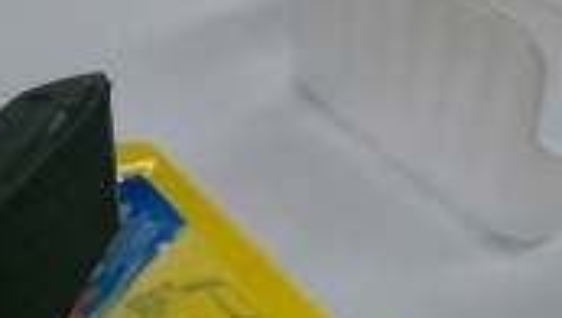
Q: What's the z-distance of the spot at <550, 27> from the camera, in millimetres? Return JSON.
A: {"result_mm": 249}
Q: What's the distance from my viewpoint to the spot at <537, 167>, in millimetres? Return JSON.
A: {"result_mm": 216}
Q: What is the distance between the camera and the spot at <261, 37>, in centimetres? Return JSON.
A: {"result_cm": 33.0}
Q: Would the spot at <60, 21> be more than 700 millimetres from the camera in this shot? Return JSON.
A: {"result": false}
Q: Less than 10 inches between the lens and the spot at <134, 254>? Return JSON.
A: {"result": true}
